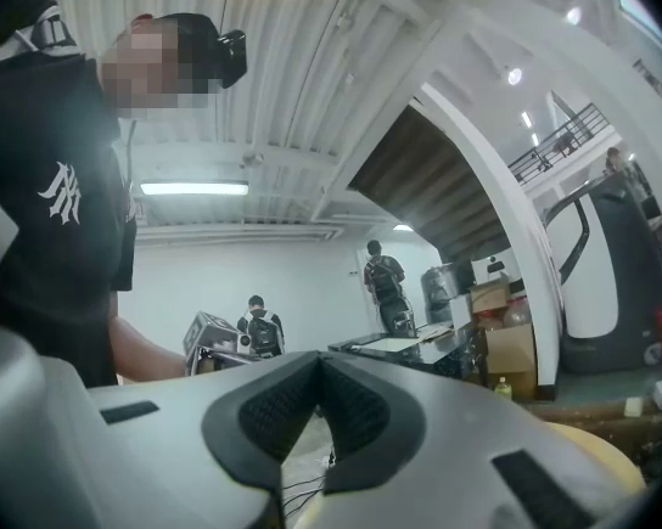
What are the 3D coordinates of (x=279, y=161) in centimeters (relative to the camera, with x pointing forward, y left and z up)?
(178.6, 54.1, 112.0)

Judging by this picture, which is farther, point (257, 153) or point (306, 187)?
point (306, 187)

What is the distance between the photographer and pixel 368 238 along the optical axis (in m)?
4.108

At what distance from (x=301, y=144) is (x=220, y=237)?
1942 mm

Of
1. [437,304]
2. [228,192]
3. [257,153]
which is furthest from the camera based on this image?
[437,304]

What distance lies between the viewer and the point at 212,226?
95.69 inches

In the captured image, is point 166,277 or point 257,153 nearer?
point 257,153

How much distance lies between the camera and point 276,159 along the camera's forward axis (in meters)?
1.764

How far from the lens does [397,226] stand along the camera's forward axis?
148.68 inches

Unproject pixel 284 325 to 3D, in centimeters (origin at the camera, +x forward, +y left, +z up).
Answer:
(278.2, 72.8, -96.7)

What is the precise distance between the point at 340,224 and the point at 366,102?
2050 millimetres

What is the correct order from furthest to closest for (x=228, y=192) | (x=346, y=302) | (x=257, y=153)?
(x=346, y=302), (x=228, y=192), (x=257, y=153)

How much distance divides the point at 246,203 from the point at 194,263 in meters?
1.294

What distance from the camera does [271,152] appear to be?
171.8 cm

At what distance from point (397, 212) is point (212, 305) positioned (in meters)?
3.083

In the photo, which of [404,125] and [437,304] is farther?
[437,304]

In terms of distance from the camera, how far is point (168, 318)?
6.899ft

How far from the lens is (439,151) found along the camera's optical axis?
5.544 ft

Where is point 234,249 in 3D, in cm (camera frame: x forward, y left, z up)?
(285.1, 162.0, 24.5)

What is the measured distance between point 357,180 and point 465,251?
2061 mm

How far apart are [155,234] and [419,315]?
5.284m

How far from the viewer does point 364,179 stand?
228.3cm

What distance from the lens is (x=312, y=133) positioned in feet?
5.577
